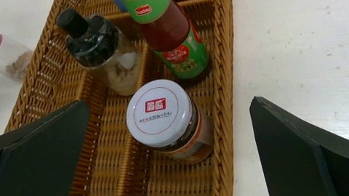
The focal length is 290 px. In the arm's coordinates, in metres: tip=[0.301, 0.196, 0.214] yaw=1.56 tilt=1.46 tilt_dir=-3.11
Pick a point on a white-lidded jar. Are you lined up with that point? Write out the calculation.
White-lidded jar: pixel (158, 110)
Spot straight below the gripper: (227, 165)
Offset right in the image ≈ -0.046 m
Offset up in the image ≈ 0.042 m
Image right, in the arm's axes = (cos(yaw), sin(yaw)) = (cos(1.56), sin(1.56)) = (0.011, 1.000)
Image up, in the arm's axes = (-sin(yaw), cos(yaw)) = (-1.000, 0.011)
Move = offset right * image right + offset up * image up = -0.046 * (0.011, 1.000) + 0.042 * (-1.000, 0.011) = (-0.043, -0.046) m
Goal = tip + move = (0.301, 0.196) + (-0.043, -0.046) = (0.258, 0.150) m
Length of the move = sqrt((-0.043)^2 + (-0.046)^2) = 0.063 m
Lined up (within 0.02 m)? 0.063 >= 0.02, so no
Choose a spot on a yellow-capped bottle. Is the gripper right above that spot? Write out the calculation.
Yellow-capped bottle: pixel (156, 15)
Spot straight below the gripper: (227, 165)
Offset right in the image ≈ -0.034 m
Offset up in the image ≈ 0.121 m
Image right, in the arm's axes = (cos(yaw), sin(yaw)) = (cos(1.56), sin(1.56)) = (0.011, 1.000)
Image up, in the arm's axes = (-sin(yaw), cos(yaw)) = (-1.000, 0.011)
Move = offset right * image right + offset up * image up = -0.034 * (0.011, 1.000) + 0.121 * (-1.000, 0.011) = (-0.121, -0.033) m
Goal = tip + move = (0.301, 0.196) + (-0.121, -0.033) = (0.180, 0.163) m
Length of the move = sqrt((-0.121)^2 + (-0.033)^2) = 0.125 m
Lined up (within 0.02 m)? 0.125 >= 0.02, so no
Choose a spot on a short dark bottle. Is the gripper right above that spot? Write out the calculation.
Short dark bottle: pixel (93, 44)
Spot straight below the gripper: (227, 165)
Offset right in the image ≈ -0.117 m
Offset up in the image ≈ 0.125 m
Image right, in the arm's axes = (cos(yaw), sin(yaw)) = (cos(1.56), sin(1.56)) = (0.011, 1.000)
Image up, in the arm's axes = (-sin(yaw), cos(yaw)) = (-1.000, 0.011)
Move = offset right * image right + offset up * image up = -0.117 * (0.011, 1.000) + 0.125 * (-1.000, 0.011) = (-0.126, -0.116) m
Goal = tip + move = (0.301, 0.196) + (-0.126, -0.116) = (0.175, 0.080) m
Length of the move = sqrt((-0.126)^2 + (-0.116)^2) = 0.171 m
Lined up (within 0.02 m)? 0.171 >= 0.02, so no
